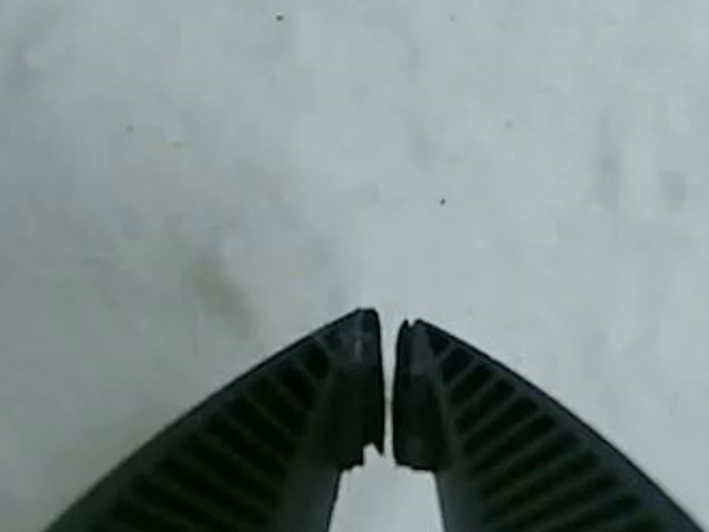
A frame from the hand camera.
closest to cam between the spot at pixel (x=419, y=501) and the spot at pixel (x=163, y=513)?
Of the spot at pixel (x=419, y=501) and the spot at pixel (x=163, y=513), the one in front from the camera's view is the spot at pixel (x=163, y=513).
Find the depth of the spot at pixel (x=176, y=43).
Relative to the camera, the spot at pixel (x=176, y=43) sits at a depth of 16.0 centimeters.
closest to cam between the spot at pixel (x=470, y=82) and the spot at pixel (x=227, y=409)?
Of the two, the spot at pixel (x=470, y=82) and the spot at pixel (x=227, y=409), the one nearest the camera is the spot at pixel (x=227, y=409).
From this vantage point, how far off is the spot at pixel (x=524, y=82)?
The picture puts the spot at pixel (x=524, y=82) at a depth of 16.9 centimeters.
